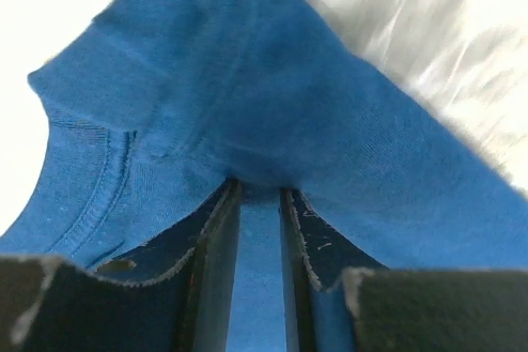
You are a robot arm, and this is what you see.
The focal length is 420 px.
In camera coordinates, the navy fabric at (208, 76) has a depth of 5.0 inches.
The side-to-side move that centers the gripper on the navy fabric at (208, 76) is 0.6 inches to the left.
